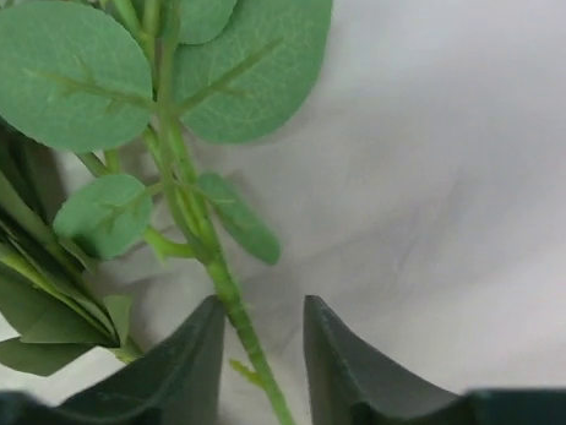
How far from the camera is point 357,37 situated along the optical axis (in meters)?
0.136

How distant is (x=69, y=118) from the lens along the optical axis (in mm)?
108

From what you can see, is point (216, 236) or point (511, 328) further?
point (511, 328)

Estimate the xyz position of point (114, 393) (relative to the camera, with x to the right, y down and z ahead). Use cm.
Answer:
(-2.8, 3.0, 7.6)

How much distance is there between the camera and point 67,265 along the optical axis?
12.6cm

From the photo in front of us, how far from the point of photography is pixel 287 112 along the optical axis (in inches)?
4.63

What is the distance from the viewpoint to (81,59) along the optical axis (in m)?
0.105

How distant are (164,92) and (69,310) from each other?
6.6 centimetres

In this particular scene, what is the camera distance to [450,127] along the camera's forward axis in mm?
148

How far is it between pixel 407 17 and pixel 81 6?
0.086 meters

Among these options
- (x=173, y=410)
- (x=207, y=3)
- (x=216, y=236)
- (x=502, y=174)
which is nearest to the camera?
(x=173, y=410)

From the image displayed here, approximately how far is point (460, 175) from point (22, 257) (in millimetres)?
128

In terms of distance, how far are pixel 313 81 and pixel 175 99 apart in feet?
0.107

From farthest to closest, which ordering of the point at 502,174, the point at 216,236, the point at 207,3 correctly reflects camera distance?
1. the point at 502,174
2. the point at 216,236
3. the point at 207,3

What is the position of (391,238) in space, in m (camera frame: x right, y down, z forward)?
(0.035, 0.008, 0.154)

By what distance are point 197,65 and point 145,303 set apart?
7.2 centimetres

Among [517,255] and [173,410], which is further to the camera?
[517,255]

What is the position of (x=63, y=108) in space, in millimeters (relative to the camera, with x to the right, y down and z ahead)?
(-49, -23, 107)

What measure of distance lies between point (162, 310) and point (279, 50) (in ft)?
0.273

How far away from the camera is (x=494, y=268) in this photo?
0.540 ft

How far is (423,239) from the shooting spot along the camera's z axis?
0.514ft

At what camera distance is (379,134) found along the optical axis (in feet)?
0.474
